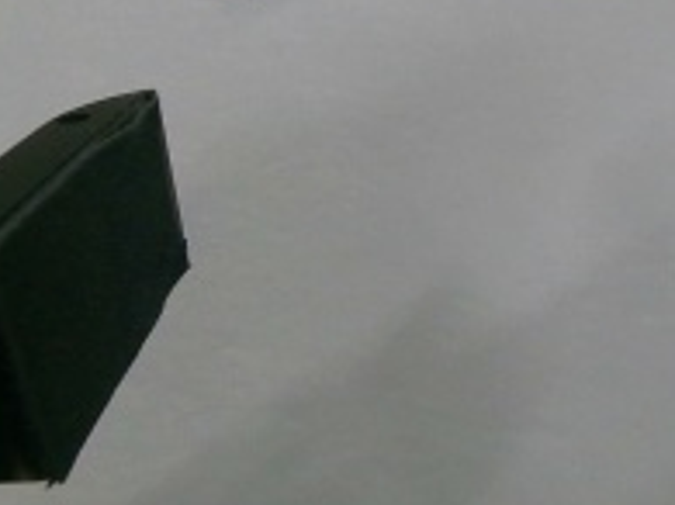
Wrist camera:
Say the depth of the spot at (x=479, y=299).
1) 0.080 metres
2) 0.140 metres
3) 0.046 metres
2
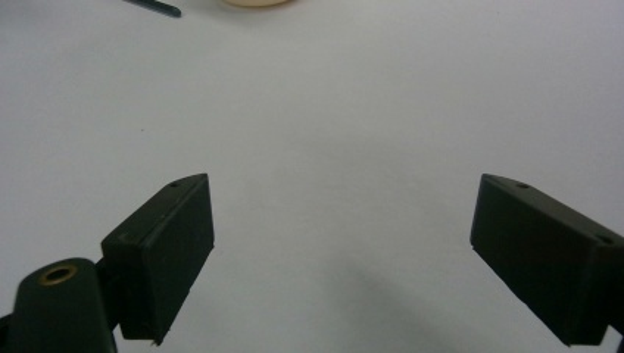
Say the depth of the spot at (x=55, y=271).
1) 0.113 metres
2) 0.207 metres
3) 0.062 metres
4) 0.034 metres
3
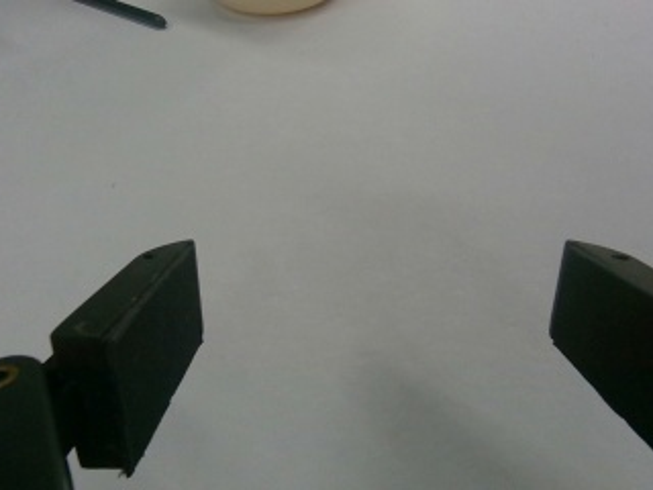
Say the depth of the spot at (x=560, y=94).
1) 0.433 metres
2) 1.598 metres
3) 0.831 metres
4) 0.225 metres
4
